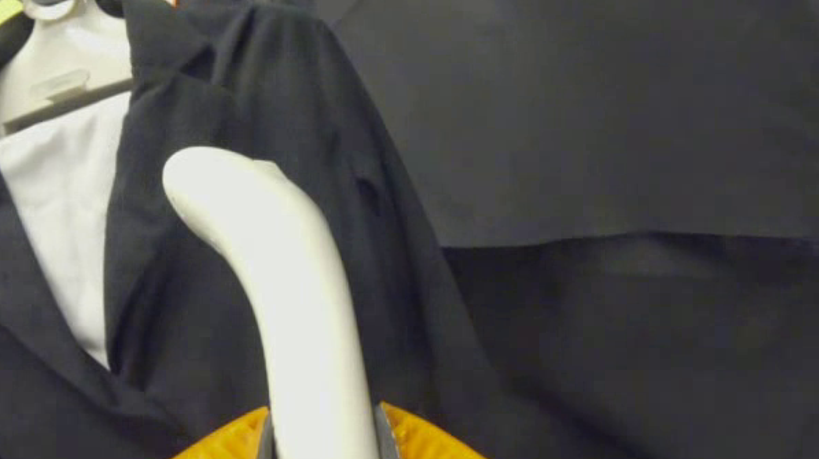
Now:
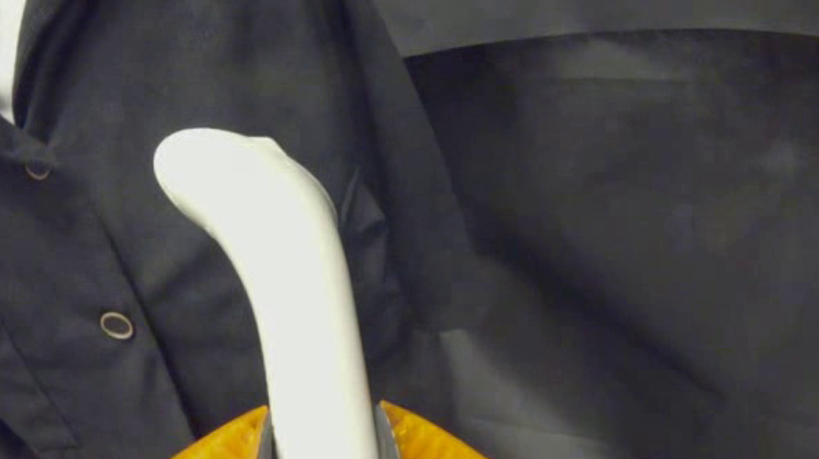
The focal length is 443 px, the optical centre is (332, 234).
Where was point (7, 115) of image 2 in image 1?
[86, 353]
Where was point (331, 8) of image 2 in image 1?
[396, 244]
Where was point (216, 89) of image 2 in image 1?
hidden
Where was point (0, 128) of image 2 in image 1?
[83, 369]
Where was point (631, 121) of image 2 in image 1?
[667, 311]
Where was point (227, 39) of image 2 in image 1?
hidden
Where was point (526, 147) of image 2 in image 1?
[568, 328]
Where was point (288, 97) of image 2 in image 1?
hidden
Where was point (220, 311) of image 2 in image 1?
out of view
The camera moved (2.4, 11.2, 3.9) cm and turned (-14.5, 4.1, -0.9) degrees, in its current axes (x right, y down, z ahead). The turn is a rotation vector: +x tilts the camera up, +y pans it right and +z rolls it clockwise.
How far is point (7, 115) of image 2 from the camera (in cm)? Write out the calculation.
Same point in image 1: (86, 353)
Lens distortion: too large to triangulate
Depth ~ 21.7 cm
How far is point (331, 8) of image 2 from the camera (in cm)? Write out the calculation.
Same point in image 1: (396, 244)
Lens distortion: too large to triangulate
Depth ~ 27.5 cm
